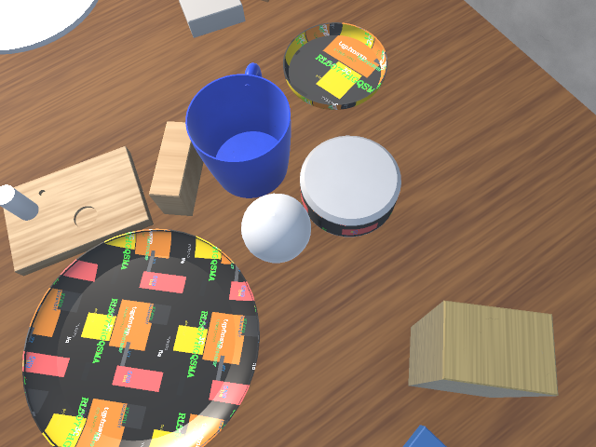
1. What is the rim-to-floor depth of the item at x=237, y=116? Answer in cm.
7.1
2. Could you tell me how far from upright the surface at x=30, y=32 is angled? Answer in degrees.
90
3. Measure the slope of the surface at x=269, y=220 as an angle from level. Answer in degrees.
10
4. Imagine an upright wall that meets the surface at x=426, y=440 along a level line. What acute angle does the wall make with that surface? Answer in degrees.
90
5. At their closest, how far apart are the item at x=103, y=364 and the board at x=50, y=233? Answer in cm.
0.5
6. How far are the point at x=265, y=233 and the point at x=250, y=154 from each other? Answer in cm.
11.0
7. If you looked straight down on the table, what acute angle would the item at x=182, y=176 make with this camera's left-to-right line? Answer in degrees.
84
